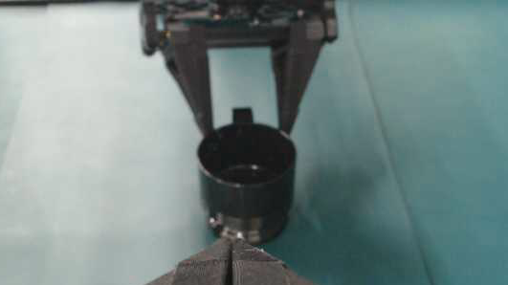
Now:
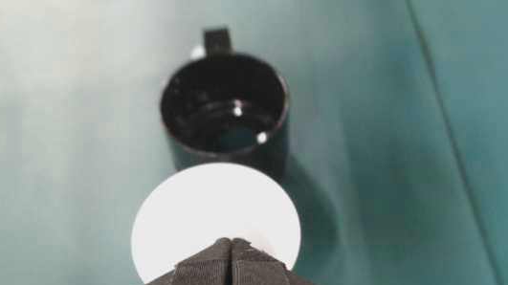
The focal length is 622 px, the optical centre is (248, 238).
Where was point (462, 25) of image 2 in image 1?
[447, 209]
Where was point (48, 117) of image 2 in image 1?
[70, 259]
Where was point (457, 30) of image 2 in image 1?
[442, 212]
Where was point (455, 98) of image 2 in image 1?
[441, 270]
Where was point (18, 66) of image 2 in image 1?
[49, 213]
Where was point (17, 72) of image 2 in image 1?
[47, 218]
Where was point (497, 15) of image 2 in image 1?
[477, 203]
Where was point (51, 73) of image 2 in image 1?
[77, 221]
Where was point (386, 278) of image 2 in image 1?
out of view
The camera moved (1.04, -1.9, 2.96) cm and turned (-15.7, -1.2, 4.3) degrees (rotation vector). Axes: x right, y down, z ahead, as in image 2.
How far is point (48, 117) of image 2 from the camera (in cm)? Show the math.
Match in image 1: (70, 259)
Lens distortion: small
Corrected for the turn = (70, 259) rotated by (15.7, 1.2, -4.3) degrees = (75, 99)
Disparity in x = 75 - 48 = 27 px
Pixels from centre = 75 - 248 = -173 px
Depth = (focal length * move right - pixels from centre * move ahead) / disparity = (622 * 1.04 - (-173) * 2.96) / 27 = (646.88 - (-512.08)) / 27 = 1158.96 / 27 = 42.9 cm
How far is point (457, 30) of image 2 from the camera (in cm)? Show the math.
Match in image 1: (442, 212)
Lens distortion: small
Corrected for the turn = (442, 212) rotated by (15.7, 1.2, -4.3) degrees = (458, 18)
Disparity in y = 18 - 30 = -12 px
Pixels from centre = 18 - 238 = -220 px
Depth = (focal length * move down - pixels from centre * move ahead) / disparity = (622 * (-1.9) - (-220) * 2.96) / (-12) = (-1181.8 - (-651.2)) / (-12) = -530.6 / (-12) = 44.2 cm
